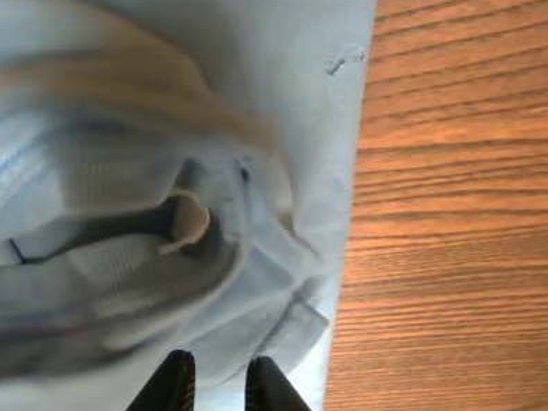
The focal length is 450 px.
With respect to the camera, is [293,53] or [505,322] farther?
[505,322]

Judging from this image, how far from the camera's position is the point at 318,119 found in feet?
0.515

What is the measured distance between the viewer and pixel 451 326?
0.235 meters

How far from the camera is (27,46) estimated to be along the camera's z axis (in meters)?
0.132

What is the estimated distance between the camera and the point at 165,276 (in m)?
0.156

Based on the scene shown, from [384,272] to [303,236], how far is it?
64 mm

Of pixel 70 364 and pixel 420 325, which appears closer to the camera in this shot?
pixel 70 364

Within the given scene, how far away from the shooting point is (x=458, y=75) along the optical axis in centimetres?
18.3

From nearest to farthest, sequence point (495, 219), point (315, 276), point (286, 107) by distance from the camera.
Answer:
point (286, 107), point (315, 276), point (495, 219)

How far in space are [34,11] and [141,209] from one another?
69 mm

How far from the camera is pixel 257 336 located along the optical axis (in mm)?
180

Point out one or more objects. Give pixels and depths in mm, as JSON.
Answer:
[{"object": "rumpled shirt", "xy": [96, 144], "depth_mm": 140}]

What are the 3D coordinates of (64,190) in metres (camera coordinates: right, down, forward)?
(-0.069, -0.005, 0.142)

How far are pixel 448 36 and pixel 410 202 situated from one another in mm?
67

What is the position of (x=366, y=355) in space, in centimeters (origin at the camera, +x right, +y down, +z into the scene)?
(4.7, 7.8, 23.9)

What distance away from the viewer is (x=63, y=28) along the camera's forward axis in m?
0.132

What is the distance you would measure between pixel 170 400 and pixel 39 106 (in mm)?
106

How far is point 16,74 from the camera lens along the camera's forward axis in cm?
13.2
